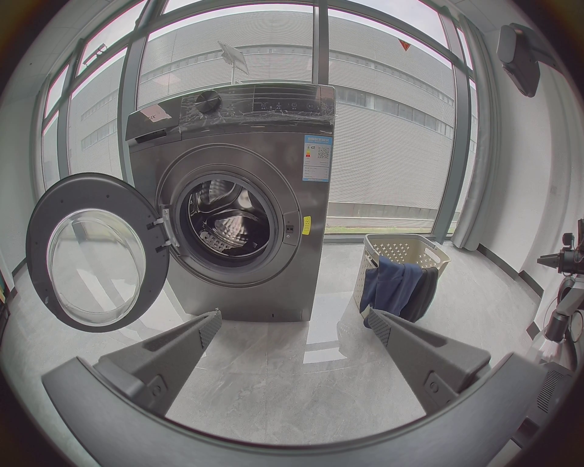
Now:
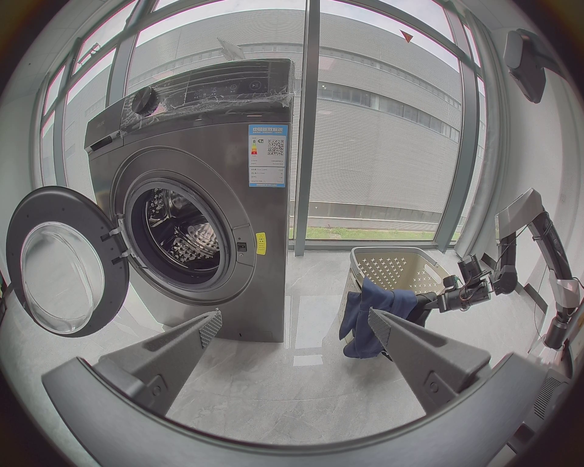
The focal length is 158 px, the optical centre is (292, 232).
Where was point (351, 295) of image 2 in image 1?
[369, 271]
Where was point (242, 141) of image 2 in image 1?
[299, 146]
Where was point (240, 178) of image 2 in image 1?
[295, 173]
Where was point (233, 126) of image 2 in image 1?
[292, 134]
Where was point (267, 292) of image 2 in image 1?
[305, 269]
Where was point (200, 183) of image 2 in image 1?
[260, 177]
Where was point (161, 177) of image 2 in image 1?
[222, 171]
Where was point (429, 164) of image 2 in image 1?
[425, 163]
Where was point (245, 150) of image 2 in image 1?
[301, 153]
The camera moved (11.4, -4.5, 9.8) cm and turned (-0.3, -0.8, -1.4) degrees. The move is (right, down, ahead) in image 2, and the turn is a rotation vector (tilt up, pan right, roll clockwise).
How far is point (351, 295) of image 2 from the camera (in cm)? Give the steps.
In image 1: (369, 271)
Lens distortion: too large to triangulate
Depth by eye ≈ 46.7 cm
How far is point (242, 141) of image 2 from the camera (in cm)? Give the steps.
In image 1: (299, 146)
Lens distortion: too large to triangulate
Depth by eye ≈ 24.5 cm
